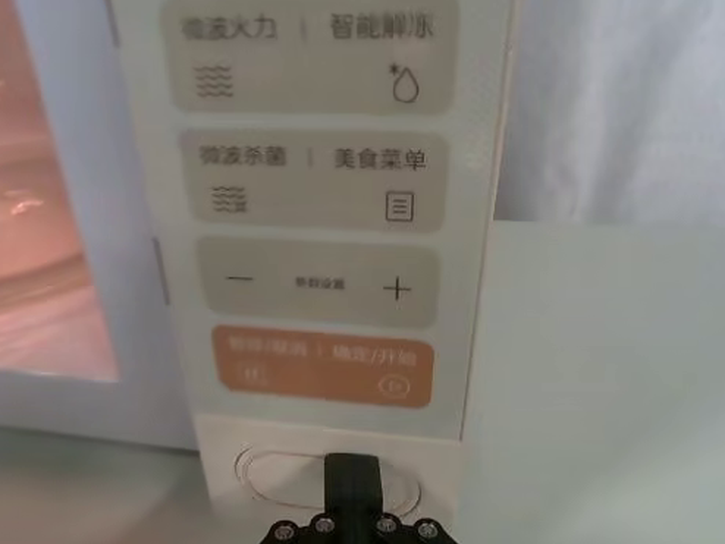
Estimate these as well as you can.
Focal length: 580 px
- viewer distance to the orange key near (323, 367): 15.2 cm
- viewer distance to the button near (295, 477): 17.8 cm
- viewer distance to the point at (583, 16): 42.6 cm
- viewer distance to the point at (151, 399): 19.8 cm
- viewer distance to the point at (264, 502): 18.7 cm
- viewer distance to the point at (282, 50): 11.2 cm
